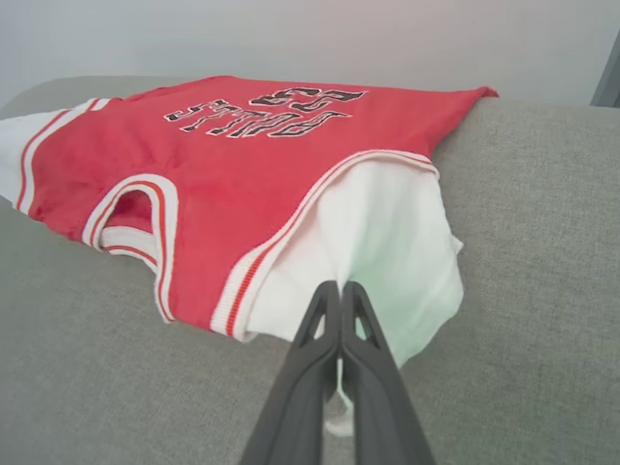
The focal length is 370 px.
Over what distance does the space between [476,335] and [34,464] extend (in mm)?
305

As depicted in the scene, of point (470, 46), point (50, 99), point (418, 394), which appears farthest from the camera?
point (50, 99)

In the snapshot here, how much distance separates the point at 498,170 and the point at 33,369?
0.38 metres

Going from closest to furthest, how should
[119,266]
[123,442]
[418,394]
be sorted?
[418,394] → [123,442] → [119,266]

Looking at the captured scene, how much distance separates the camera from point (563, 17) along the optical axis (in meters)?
0.39

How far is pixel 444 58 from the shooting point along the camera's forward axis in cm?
49.5

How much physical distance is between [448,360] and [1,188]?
1.219 feet

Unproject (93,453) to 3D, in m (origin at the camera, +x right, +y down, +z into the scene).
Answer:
(-0.140, 0.143, 0.244)

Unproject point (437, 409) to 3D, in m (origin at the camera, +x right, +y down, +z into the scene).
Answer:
(0.068, 0.095, 0.192)

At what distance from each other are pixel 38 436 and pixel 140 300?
113 millimetres

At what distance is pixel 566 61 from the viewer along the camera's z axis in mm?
435

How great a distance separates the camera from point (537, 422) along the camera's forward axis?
177 millimetres

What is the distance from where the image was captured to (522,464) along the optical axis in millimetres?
171

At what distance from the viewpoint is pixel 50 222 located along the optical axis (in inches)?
12.42

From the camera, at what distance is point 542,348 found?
0.632ft

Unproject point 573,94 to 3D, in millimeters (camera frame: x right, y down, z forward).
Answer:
(358, -188, 469)

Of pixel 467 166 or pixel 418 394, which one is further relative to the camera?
pixel 467 166

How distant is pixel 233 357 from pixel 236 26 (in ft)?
1.75

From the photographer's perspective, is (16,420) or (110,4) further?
(110,4)

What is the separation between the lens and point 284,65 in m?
0.61

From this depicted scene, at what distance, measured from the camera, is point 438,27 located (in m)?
0.46

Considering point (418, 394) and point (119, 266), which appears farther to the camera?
point (119, 266)

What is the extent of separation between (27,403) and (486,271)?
33.9 cm
